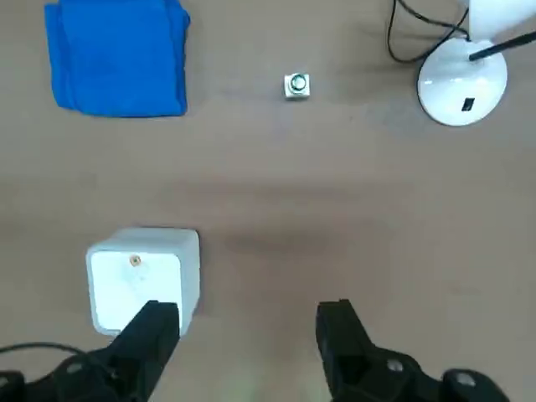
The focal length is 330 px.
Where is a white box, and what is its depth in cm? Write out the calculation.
Pixel: (144, 277)
Opposite edges: (88, 281), (199, 281)
Apparent size = 199 - 88 = 111 px
True size ≈ 17.4 cm
Depth = focal length × true size / apparent size = 330 × 17.4 / 111 = 51.7 cm
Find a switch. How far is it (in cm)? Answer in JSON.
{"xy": [466, 105], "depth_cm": 52.1}
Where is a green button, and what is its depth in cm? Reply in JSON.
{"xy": [296, 85], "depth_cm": 46.3}
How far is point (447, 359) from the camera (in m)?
0.648
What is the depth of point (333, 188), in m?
0.570
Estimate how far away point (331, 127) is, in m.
0.546
